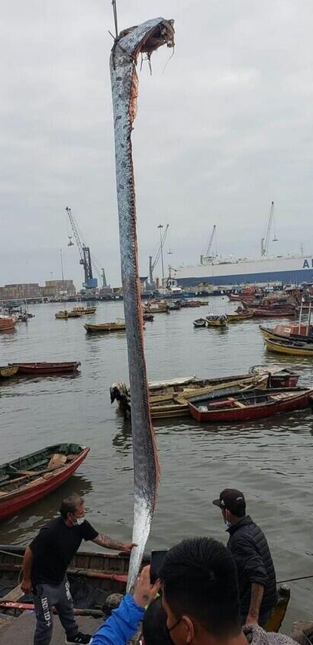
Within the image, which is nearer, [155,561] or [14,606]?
[155,561]

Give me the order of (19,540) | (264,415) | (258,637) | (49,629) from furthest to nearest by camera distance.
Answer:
(264,415), (19,540), (49,629), (258,637)

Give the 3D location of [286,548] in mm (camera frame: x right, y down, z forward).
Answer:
(2445, 4250, 9057)

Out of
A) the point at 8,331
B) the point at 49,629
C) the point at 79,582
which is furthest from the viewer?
the point at 8,331

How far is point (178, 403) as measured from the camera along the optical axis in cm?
1911

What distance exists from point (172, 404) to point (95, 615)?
13574mm

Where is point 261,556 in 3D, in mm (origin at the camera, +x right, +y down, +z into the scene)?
(854, 1904, 3920)

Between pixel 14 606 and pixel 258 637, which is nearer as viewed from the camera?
pixel 258 637

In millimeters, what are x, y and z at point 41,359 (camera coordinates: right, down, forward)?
(-9731, 3175, 40858)

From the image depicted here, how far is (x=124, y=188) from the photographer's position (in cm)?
293

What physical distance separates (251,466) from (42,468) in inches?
225

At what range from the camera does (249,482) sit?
12235 mm

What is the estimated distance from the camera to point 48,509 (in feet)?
38.5

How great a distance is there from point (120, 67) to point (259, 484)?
1123cm

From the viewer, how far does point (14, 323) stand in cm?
7893

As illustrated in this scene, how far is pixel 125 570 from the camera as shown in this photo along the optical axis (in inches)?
288

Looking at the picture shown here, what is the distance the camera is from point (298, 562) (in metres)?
8.57

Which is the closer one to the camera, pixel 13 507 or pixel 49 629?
pixel 49 629

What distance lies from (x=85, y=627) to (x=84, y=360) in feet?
110

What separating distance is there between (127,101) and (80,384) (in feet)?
88.6

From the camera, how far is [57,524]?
479 centimetres

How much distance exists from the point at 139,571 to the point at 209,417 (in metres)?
14.6

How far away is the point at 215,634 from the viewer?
1578 mm
